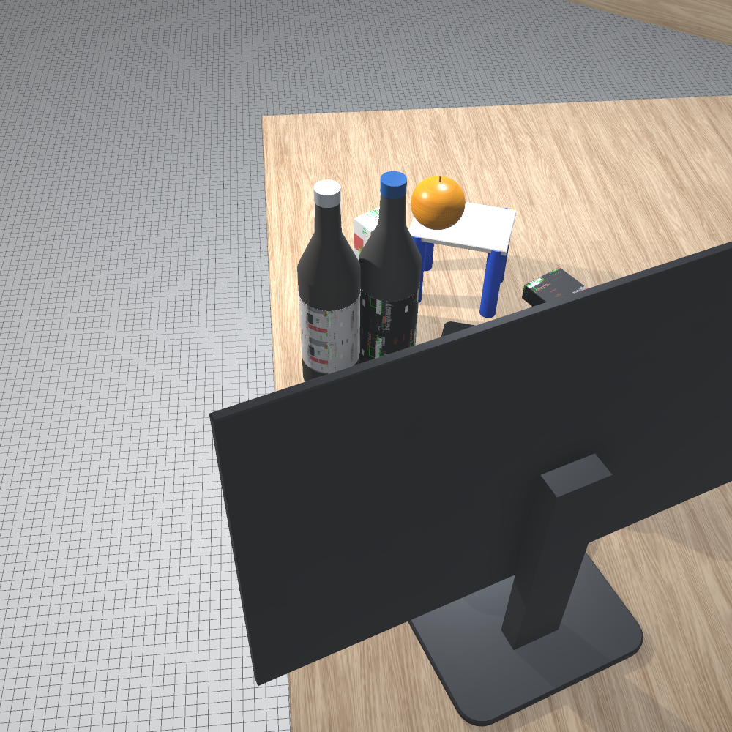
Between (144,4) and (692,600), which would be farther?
(144,4)

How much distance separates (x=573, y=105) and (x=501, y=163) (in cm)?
25.4

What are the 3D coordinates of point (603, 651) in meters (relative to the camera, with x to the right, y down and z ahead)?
(0.246, 0.296, 0.931)

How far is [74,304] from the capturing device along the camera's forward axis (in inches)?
89.81

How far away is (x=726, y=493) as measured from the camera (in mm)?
1084

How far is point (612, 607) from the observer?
3.169 ft

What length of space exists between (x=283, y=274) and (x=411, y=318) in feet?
0.98

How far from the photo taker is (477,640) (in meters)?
0.94

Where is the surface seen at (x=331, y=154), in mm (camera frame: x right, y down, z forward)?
(-61, -370, 1577)

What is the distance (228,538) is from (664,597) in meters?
1.03

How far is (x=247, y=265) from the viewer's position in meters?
2.40

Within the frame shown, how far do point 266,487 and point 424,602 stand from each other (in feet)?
0.95

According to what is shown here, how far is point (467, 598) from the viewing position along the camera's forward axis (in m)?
0.97

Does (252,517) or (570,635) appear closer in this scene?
(252,517)

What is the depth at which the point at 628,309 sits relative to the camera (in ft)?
2.11

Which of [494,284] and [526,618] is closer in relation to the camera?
[526,618]

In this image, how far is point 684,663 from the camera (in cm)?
93.3
